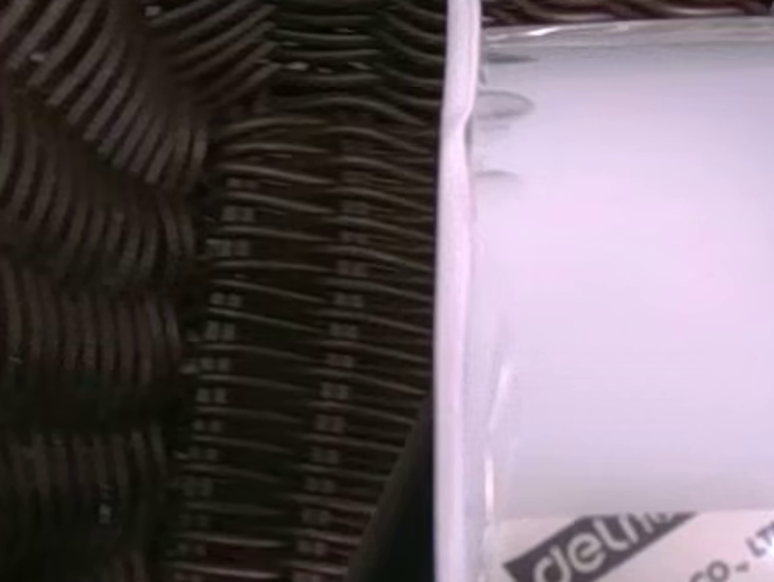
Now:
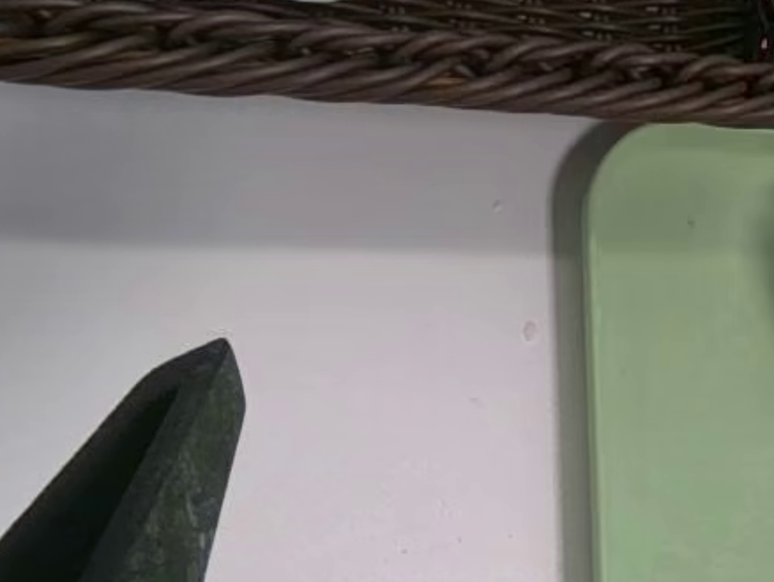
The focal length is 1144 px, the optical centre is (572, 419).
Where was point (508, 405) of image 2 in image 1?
out of view
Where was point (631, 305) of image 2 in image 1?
out of view
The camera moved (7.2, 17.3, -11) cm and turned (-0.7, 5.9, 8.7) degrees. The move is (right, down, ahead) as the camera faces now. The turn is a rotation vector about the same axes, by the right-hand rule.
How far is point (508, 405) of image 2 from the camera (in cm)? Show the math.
Match in image 1: out of view, so can't triangulate
Estimated depth ~ 34.5 cm
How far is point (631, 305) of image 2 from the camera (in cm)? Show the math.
Match in image 1: out of view, so can't triangulate
Estimated depth ~ 35.7 cm
